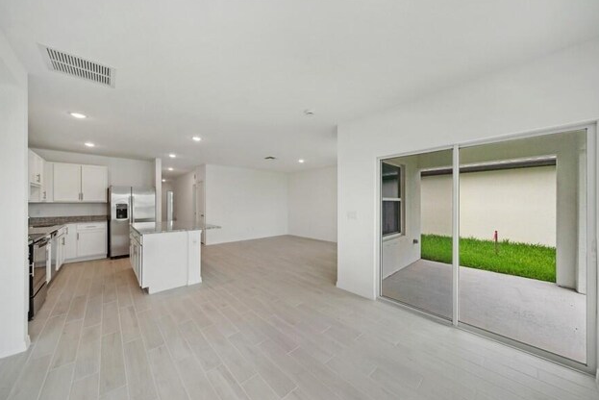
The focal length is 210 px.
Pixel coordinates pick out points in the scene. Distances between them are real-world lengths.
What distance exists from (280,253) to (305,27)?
508cm

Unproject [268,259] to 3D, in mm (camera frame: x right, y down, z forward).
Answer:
(-750, 1449, 5233)

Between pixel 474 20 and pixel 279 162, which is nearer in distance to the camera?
pixel 474 20

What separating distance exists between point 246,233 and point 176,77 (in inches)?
247

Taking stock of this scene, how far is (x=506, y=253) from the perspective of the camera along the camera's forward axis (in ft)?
7.57

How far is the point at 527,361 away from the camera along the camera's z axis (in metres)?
1.88

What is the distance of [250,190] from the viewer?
318 inches

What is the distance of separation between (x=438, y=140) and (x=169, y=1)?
2.74 meters

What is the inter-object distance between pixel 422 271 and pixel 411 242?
40 cm

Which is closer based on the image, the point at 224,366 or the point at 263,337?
the point at 224,366

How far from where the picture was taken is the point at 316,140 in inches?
175

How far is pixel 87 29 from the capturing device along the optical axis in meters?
1.57

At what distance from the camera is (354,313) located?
8.80 feet

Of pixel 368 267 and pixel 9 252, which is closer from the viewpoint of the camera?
pixel 9 252

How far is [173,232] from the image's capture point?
3.47 metres

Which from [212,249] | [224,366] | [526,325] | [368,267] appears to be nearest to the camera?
[224,366]

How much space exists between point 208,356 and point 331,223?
595 centimetres

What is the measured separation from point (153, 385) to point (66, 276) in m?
3.90

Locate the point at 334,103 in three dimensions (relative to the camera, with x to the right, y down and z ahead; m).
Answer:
(0.45, -1.24, 2.75)

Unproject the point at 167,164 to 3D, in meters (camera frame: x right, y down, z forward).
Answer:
(-4.38, -1.17, 7.14)

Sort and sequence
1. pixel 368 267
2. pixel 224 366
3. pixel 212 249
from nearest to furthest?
pixel 224 366, pixel 368 267, pixel 212 249

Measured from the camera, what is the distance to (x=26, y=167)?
6.65 ft

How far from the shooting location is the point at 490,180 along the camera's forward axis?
234 cm
